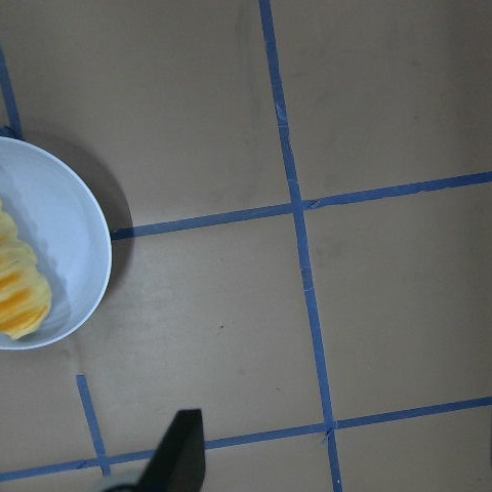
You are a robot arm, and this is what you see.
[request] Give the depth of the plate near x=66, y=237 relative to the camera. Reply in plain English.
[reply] Roughly 46.0 centimetres from the viewpoint.
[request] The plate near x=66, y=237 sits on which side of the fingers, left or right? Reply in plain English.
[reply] It's left for the plate near x=66, y=237.
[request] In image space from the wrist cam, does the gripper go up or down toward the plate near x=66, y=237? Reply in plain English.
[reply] Go up to aim at the plate near x=66, y=237.
